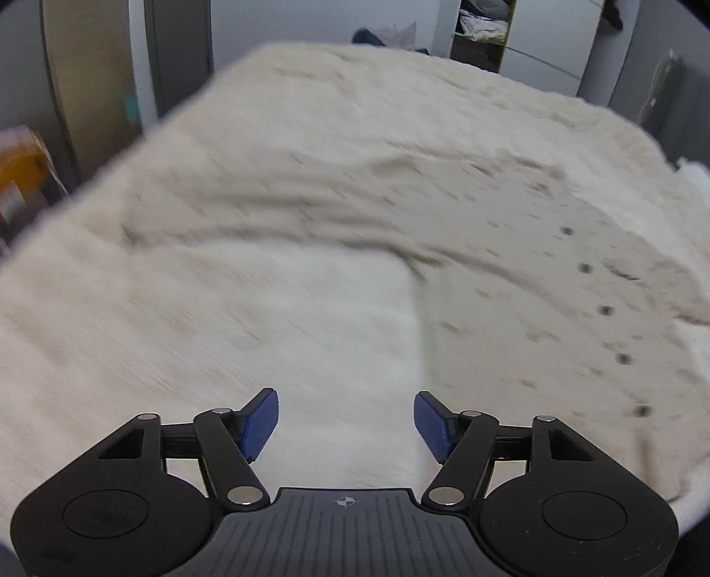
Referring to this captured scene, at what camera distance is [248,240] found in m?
0.381

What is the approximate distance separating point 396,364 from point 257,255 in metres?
0.194

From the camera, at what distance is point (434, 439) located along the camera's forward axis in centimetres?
10.4

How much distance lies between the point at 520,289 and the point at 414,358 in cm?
16.6

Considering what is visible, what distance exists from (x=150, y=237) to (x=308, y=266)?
0.214 metres

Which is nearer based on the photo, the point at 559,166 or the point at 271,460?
the point at 271,460

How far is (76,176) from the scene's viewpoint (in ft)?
2.262

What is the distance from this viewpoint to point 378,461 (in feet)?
0.759

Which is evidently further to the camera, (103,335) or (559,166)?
(559,166)

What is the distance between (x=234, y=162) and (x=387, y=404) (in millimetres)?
427

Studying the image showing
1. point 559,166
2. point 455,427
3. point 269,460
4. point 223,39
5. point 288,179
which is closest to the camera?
point 455,427

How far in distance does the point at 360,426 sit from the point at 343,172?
37.7 cm

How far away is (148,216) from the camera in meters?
0.396

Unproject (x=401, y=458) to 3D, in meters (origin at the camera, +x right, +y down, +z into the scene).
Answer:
(0.037, 0.130, 0.234)

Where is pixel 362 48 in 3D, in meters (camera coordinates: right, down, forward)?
(0.035, -0.933, 1.063)

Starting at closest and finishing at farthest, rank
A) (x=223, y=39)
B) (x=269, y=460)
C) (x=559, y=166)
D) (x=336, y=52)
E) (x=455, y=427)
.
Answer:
(x=455, y=427), (x=269, y=460), (x=559, y=166), (x=336, y=52), (x=223, y=39)

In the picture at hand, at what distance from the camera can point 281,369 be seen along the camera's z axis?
0.277 m

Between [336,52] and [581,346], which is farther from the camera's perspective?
[336,52]

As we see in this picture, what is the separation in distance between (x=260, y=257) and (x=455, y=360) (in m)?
0.233

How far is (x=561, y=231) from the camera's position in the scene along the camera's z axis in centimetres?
44.0

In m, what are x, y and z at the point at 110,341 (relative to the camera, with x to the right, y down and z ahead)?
(-0.245, 0.048, 0.270)

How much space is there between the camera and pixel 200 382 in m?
0.259

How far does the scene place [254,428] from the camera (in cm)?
10.2
